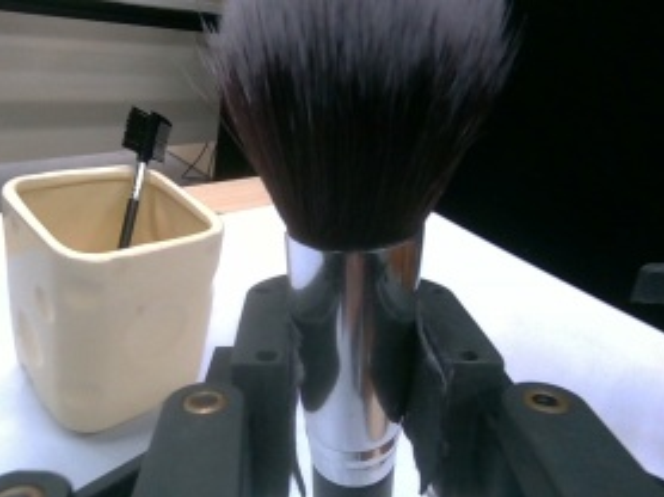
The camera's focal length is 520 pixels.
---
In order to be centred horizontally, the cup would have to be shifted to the right.
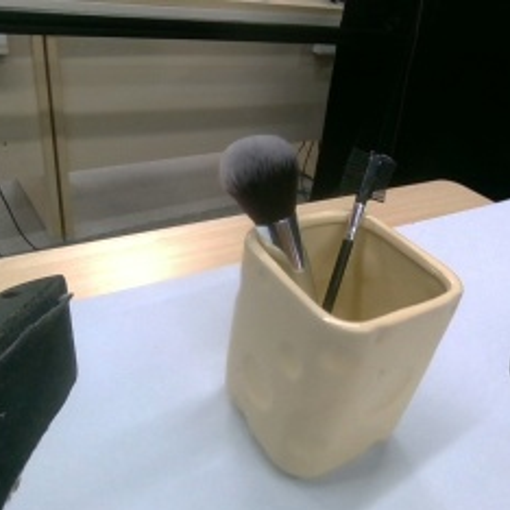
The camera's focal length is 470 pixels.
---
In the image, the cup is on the right.
